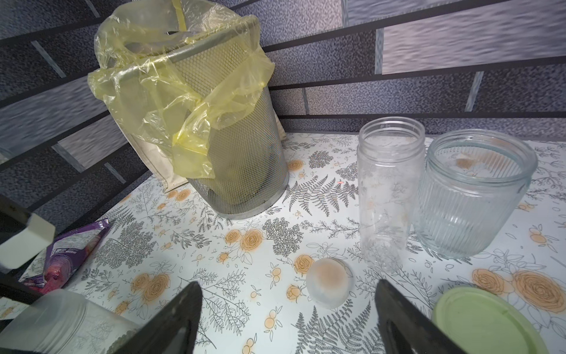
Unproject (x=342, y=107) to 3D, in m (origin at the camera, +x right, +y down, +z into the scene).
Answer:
(0.151, -0.173, 0.521)

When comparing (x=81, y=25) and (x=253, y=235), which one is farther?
(x=81, y=25)

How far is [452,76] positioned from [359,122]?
0.195m

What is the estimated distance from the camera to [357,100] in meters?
0.495

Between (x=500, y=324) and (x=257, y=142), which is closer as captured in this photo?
(x=500, y=324)

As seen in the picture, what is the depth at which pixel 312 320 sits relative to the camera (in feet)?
0.804

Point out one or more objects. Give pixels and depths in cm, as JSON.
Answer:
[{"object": "loose lid", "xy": [329, 286], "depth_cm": 26.7}, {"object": "bin", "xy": [245, 159], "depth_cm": 31.9}]

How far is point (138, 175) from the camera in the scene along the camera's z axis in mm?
638

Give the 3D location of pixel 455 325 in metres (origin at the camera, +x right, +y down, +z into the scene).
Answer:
(0.173, 0.140, 0.202)

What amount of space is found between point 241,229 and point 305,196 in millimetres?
137

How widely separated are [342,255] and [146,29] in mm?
458

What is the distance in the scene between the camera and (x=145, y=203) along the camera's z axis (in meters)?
0.523

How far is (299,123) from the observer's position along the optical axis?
61.6cm

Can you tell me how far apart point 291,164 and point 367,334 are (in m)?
0.332

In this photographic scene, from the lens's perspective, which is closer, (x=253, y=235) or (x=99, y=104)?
(x=253, y=235)

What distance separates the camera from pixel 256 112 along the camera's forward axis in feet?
0.932

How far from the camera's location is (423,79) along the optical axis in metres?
0.408

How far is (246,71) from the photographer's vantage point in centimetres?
24.8
